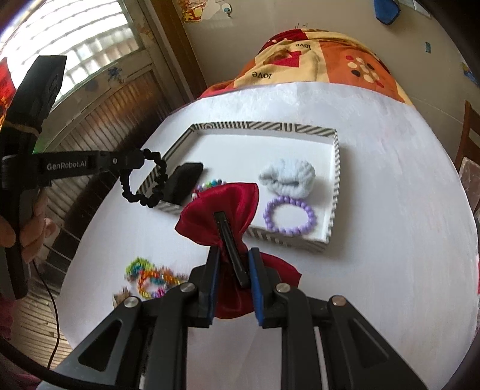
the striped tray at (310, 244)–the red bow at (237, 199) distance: 4.5 inches
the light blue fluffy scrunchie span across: 2.1 inches
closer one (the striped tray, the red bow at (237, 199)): the red bow
